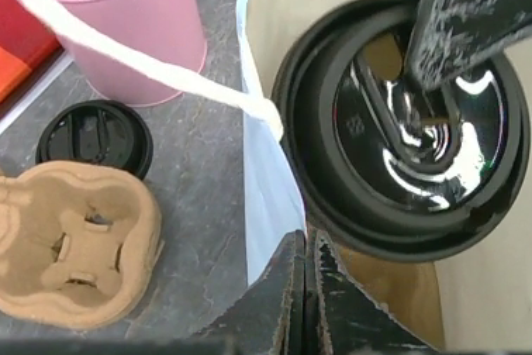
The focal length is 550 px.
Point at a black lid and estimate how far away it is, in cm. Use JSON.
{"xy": [96, 131], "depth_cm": 42.8}
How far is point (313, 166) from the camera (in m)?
0.164
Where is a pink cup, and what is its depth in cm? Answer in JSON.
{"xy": [137, 0], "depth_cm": 34.4}
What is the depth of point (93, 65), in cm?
40.3
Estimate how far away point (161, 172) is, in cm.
43.2
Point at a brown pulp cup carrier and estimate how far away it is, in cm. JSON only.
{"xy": [58, 241], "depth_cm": 39.4}
